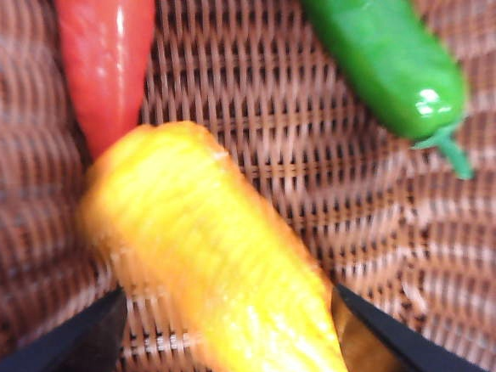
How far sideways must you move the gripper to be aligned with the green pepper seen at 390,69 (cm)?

Right by 5.8 centimetres.

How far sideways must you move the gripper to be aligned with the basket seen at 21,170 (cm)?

Left by 6.1 centimetres.

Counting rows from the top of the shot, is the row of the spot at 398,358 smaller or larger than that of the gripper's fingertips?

Larger.

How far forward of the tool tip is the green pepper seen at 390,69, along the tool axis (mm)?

Roughly 46 millimetres.

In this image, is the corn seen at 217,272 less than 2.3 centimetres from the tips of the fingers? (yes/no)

Yes.

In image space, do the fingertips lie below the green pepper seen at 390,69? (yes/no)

Yes.

